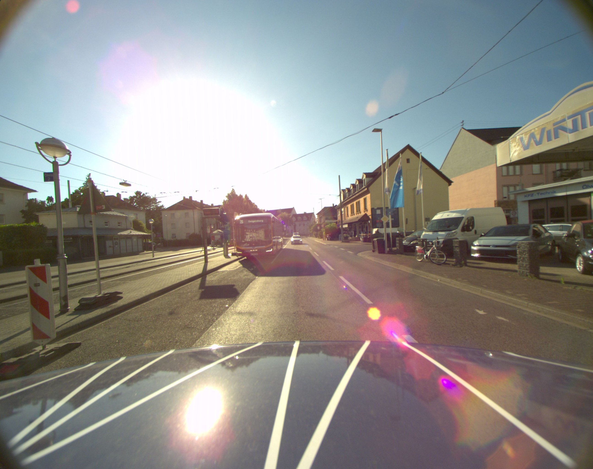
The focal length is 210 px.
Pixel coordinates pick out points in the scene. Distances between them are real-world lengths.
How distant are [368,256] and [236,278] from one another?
906 centimetres

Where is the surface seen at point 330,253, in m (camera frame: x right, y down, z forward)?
(2.71, 1.38, 17.25)

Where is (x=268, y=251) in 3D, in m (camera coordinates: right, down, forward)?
(-1.99, 1.01, 14.03)

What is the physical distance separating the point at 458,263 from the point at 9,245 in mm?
33641

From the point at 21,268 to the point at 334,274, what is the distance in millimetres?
24724

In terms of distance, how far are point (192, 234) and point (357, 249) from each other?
50801mm

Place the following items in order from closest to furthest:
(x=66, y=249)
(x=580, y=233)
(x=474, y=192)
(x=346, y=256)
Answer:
1. (x=580, y=233)
2. (x=346, y=256)
3. (x=66, y=249)
4. (x=474, y=192)

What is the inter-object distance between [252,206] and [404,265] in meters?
62.9

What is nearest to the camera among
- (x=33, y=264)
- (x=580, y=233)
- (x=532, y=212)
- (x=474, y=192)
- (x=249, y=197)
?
(x=580, y=233)

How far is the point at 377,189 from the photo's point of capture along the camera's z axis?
2870cm

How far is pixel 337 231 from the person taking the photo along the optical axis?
140 feet

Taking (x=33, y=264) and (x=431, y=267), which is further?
(x=33, y=264)

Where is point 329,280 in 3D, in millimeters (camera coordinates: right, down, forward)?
(1140, 1570, 7518)

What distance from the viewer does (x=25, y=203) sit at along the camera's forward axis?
1230 inches

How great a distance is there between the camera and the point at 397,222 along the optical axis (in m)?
28.8

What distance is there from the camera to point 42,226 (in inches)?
776

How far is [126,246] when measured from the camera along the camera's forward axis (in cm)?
2830

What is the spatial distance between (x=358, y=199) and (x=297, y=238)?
11.9 m

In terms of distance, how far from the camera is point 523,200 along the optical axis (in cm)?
1642

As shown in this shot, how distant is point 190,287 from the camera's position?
24.9 feet

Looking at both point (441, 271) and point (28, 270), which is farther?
point (28, 270)

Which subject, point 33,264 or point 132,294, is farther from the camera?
point 33,264

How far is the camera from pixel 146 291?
6.54 metres
